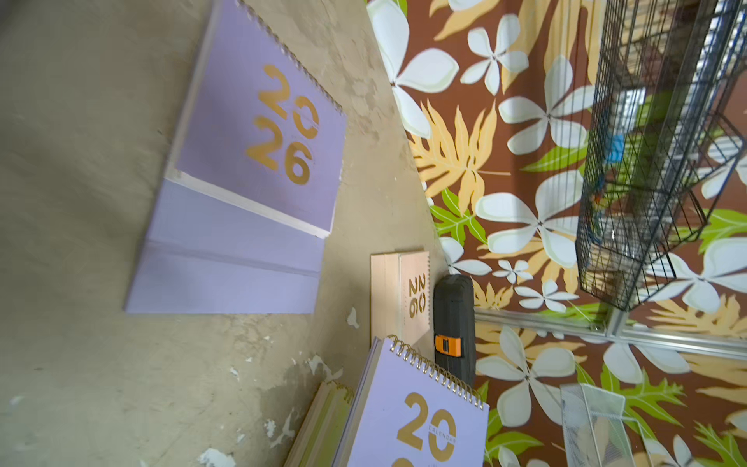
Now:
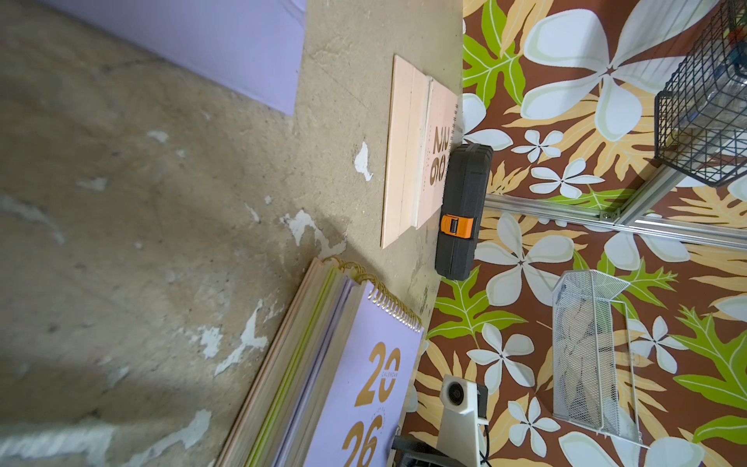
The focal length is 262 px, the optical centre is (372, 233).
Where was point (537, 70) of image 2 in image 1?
[490, 223]
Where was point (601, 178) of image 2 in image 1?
[575, 294]
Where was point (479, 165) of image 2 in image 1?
[457, 295]
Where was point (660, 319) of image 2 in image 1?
[678, 439]
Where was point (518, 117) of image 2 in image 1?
[488, 251]
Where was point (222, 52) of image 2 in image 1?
[288, 302]
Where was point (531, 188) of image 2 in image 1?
[521, 303]
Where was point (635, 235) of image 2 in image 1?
[630, 345]
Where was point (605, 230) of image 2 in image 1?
[600, 342]
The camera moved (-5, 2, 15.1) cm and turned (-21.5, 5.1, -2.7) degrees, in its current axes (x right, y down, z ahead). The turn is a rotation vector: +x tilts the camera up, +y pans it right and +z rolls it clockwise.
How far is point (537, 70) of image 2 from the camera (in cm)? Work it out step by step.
Match in image 1: (490, 223)
Lens distortion: small, but non-square pixels can throw off triangulation
Depth by eye: about 44.4 cm
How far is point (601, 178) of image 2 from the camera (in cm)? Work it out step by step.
Match in image 1: (575, 294)
Lens distortion: small
Corrected for the turn = (575, 294) rotated by (21.5, -5.1, 2.7) degrees = (536, 202)
Shift in x = 536 - 601 = -65 px
Pixels from centre = 536 - 372 = 164 px
Depth = (focal length * move right - pixels from centre * move ahead) / shift = (262 * (-5) - 164 * 15.1) / (-65) = (-1310 - 2476.4) / (-65) = -3786.4 / (-65) = 58.3 cm
